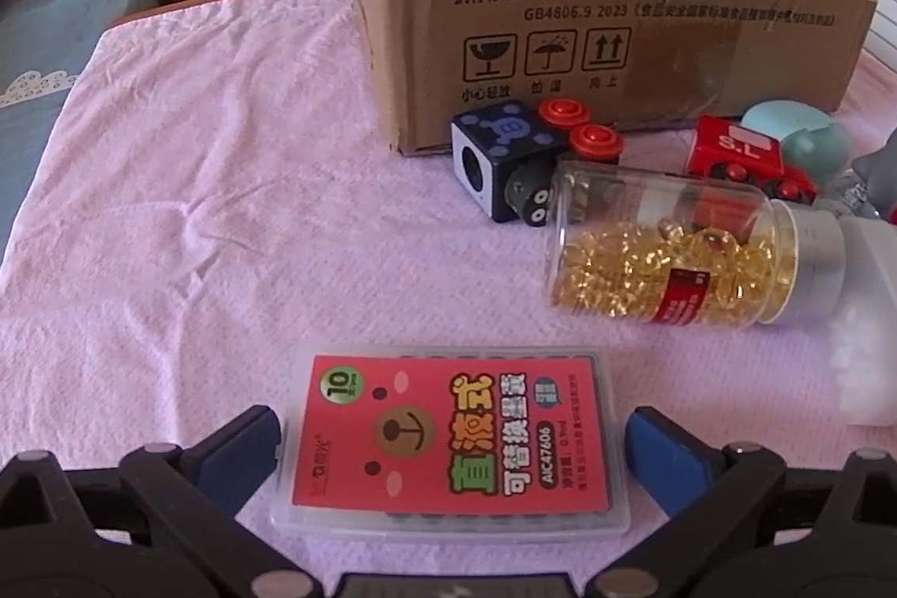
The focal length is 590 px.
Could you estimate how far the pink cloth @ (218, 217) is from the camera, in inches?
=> around 8.2 inches
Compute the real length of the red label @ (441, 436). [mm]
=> around 78 millimeters
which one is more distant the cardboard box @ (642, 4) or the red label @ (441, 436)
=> the cardboard box
